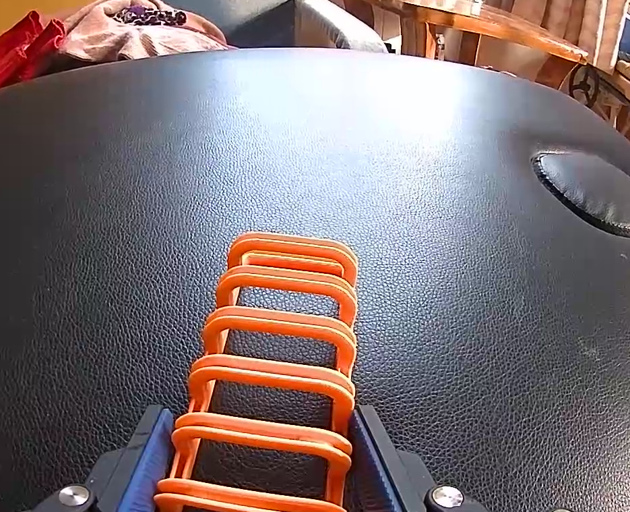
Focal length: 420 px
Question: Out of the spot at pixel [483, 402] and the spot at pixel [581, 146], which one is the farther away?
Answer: the spot at pixel [581, 146]

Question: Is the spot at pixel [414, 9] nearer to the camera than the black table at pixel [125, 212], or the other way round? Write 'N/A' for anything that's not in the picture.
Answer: the black table at pixel [125, 212]

